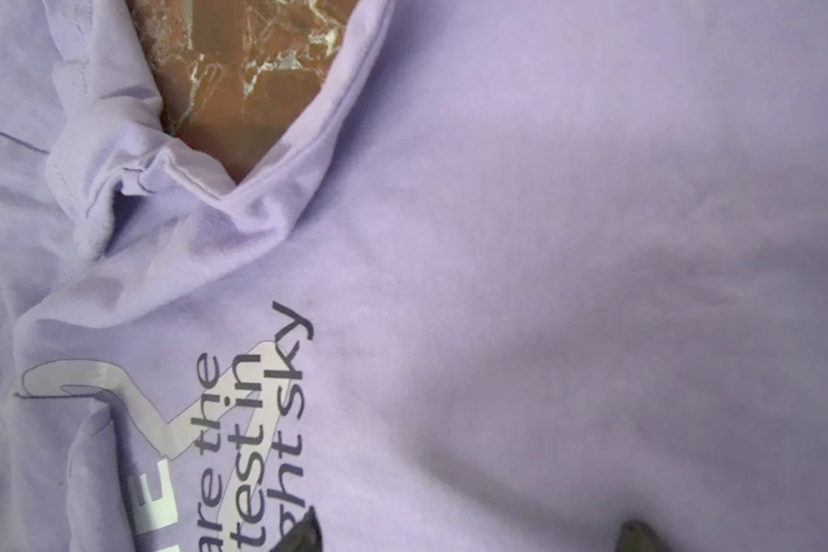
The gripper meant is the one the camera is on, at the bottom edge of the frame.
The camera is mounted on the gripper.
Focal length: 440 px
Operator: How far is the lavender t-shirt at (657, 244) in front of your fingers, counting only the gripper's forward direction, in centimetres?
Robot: 3 centimetres
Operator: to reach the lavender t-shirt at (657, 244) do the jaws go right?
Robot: Yes
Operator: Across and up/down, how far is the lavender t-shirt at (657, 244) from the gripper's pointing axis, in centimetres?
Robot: Right 4 centimetres and up 5 centimetres
